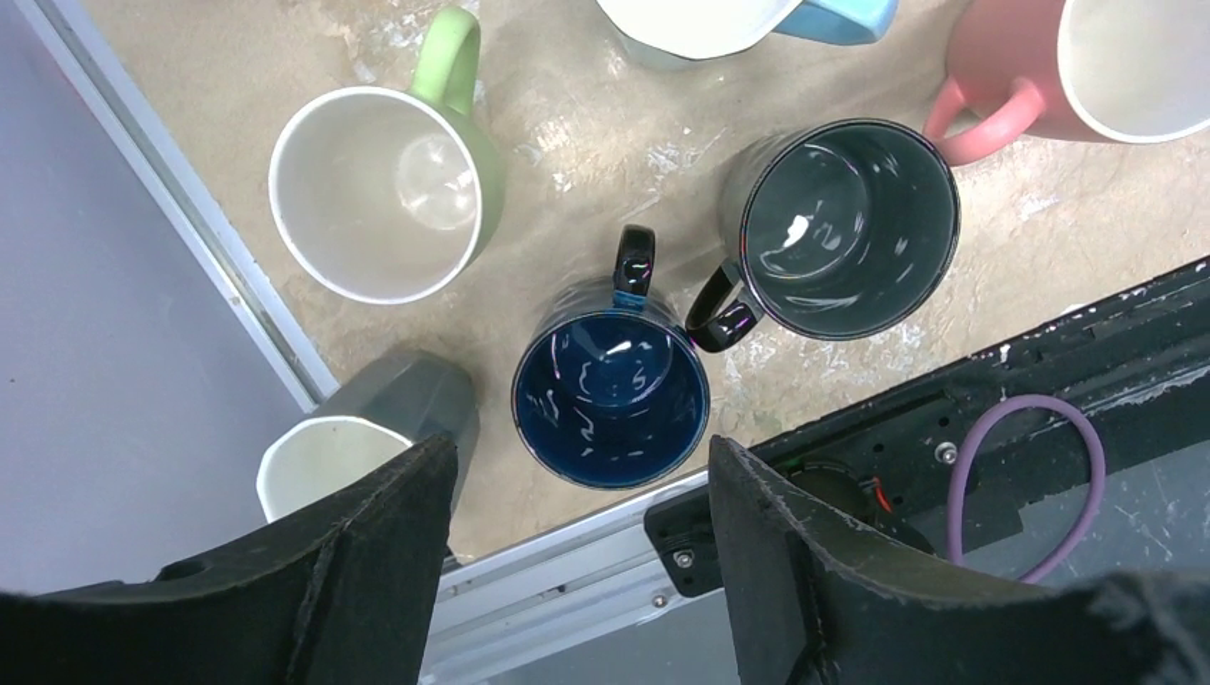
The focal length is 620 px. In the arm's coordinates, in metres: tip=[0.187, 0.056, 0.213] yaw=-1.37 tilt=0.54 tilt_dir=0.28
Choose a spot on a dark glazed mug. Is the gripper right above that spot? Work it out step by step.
Dark glazed mug: at (838, 207)
Going straight down, the gripper lands at: (605, 321)
Gap right in the picture ≈ 0.117 m
Gap up in the picture ≈ 0.045 m
Picture right, in the arm's axes = (cos(yaw), sin(yaw)) = (cos(-1.37), sin(-1.37)) = (0.199, -0.980)
Picture up, in the arm's axes = (-sin(yaw), cos(yaw)) = (0.980, 0.199)
Move = gap right × picture right + gap up × picture up = 0.117 × (0.199, -0.980) + 0.045 × (0.980, 0.199) = (0.067, -0.106) m
Goal = tip + move = (0.187, 0.056) + (0.067, -0.106) = (0.254, -0.050) m
Distance to move = √(0.067² + (-0.106)²) = 0.125 m
Lined up (within 0.02 m)? 0.125 ≥ 0.02, so no
